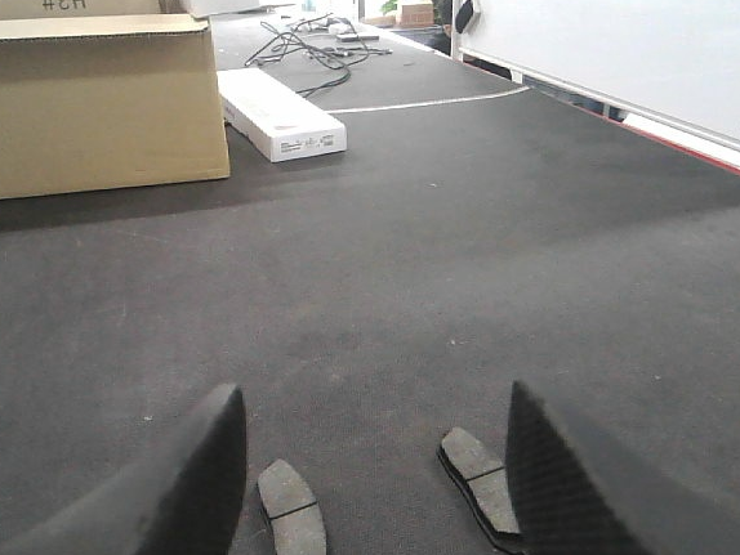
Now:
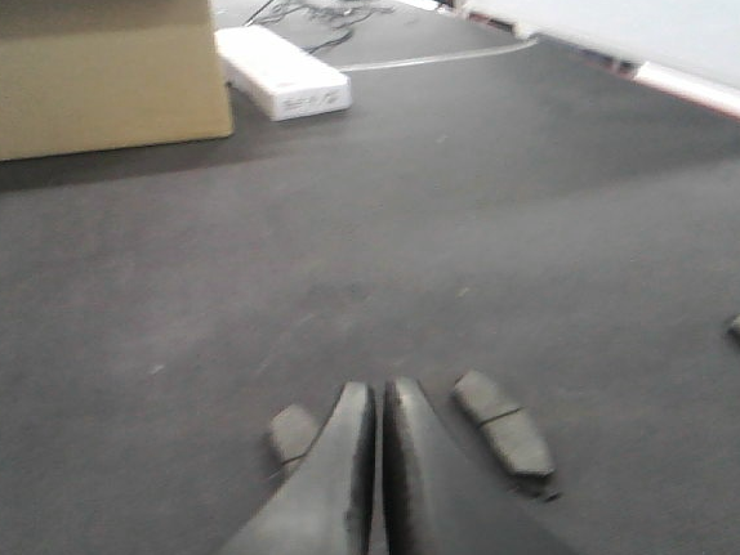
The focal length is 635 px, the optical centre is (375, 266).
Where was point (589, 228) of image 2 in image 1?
[576, 279]
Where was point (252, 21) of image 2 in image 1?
[251, 60]
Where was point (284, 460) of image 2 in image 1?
[271, 516]
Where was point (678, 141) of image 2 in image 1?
[664, 191]
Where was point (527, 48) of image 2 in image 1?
[520, 93]
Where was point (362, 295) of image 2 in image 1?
[352, 345]
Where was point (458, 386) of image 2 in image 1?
[444, 442]
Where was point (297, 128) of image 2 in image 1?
[293, 170]
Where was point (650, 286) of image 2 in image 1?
[633, 340]
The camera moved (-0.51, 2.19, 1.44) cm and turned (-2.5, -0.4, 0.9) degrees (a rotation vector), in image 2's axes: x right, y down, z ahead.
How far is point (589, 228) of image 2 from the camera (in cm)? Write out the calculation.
Match in image 1: (576, 279)
Lens distortion: small
Without the rotation = (576, 279) rotated by (2.5, 0.4, -0.9) degrees = (581, 248)
Disparity in y = 248 − 228 = 20 px
Pixels from centre = 248 − 266 = -18 px
Depth = (focal length × move down − pixels from centre × move ahead) / disparity = (635 × 2.19 − (-18) × 1.44) / 20 = (1390.65 − (-25.92)) / 20 = 1416.57 / 20 = 70.8 cm
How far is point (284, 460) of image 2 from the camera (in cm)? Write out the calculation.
Match in image 1: (271, 516)
Lens distortion: small
Without the rotation = (271, 516) rotated by (2.5, 0.4, -0.9) degrees = (281, 486)
Disparity in y = 486 − 460 = 26 px
Pixels from centre = 486 − 266 = 220 px
Depth = (focal length × move down − pixels from centre × move ahead) / disparity = (635 × 2.19 − 220 × 1.44) / 26 = (1390.65 − 316.8) / 26 = 1073.85 / 26 = 41.3 cm
